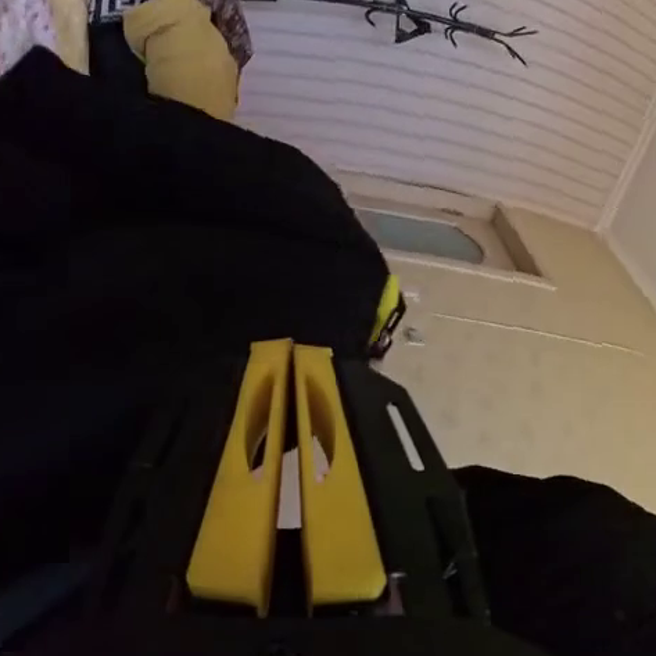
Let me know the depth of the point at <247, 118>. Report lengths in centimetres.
211.2
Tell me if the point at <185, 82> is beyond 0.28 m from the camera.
yep
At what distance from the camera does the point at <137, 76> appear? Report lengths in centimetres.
39.6
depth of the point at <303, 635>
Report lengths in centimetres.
4.6
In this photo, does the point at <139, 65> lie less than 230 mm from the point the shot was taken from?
nope
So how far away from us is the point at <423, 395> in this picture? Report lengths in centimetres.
126.1
